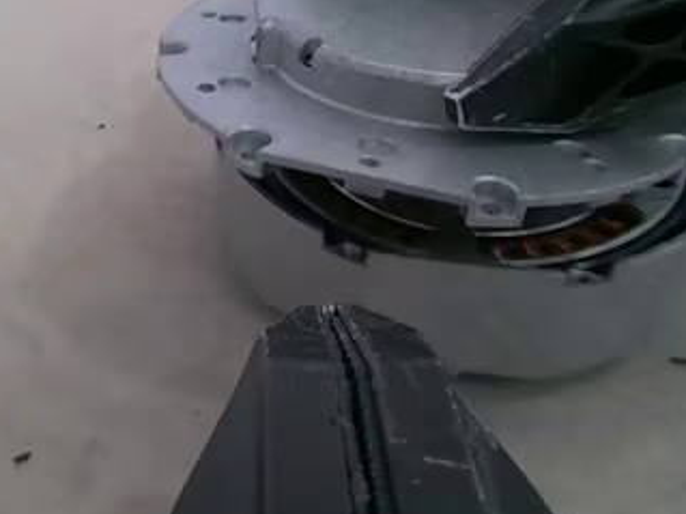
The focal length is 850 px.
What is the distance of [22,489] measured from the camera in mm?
129

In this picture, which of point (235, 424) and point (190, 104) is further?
point (190, 104)

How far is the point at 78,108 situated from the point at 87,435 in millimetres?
99

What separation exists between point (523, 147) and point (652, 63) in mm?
21

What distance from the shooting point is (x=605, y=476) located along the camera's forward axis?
138mm

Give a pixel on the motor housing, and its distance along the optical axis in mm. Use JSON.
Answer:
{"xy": [542, 302], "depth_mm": 130}

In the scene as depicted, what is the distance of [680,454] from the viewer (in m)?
0.143

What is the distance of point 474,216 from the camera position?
0.386 feet

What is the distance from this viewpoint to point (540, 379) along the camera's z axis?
0.147 meters

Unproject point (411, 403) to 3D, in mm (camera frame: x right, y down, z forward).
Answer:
(6, 12, 71)

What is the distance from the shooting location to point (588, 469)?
0.138 meters

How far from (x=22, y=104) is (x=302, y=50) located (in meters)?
0.103

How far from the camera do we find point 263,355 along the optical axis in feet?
0.265

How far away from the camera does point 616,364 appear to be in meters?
0.155

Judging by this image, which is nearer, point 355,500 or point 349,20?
point 355,500

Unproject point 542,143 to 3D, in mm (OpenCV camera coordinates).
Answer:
(29, -17, 127)

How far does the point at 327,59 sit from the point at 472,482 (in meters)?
0.084
